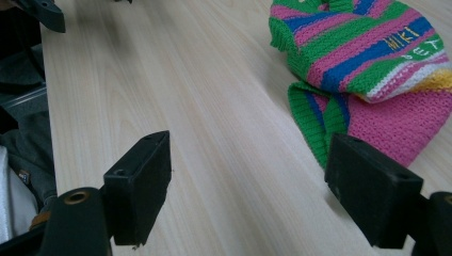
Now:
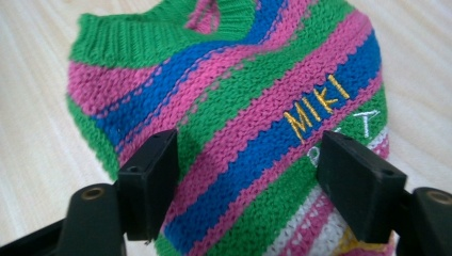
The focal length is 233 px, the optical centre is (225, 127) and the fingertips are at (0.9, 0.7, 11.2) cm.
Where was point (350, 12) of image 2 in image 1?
[409, 8]
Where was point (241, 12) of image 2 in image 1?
[344, 5]
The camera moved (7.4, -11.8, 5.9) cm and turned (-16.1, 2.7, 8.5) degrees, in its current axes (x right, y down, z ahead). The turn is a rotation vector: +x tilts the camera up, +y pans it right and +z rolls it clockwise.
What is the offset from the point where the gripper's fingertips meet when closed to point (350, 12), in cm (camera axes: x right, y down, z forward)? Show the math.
Same point in image 1: (409, 8)
Lens distortion: small
Corrected for the turn = (409, 8) rotated by (16.1, -2.7, -8.5) degrees = (404, -117)
Shift in y = -117 - 12 = -129 px
Pixels from centre = -117 - 127 = -244 px
Depth = (focal length * move down - pixels from centre * move ahead) / shift = (233 * (-11.8) - (-244) * 5.9) / (-129) = (-2749.4 - (-1439.6)) / (-129) = -1309.8 / (-129) = 10.2 cm
Right of the camera = (x - centre x) * depth / focal length = (350 - 225) * 10.2 / 233 = 5.5 cm
Down from the camera = (y - centre y) * depth / focal length = (12 - 127) * 10.2 / 233 = -5.0 cm
Offset = (right, down, depth) - fingertips = (5.5, -5.0, 10.2) - (0.9, 0.7, 11.2) = (4.6, -5.7, -1.0) cm
Between the fingers? no
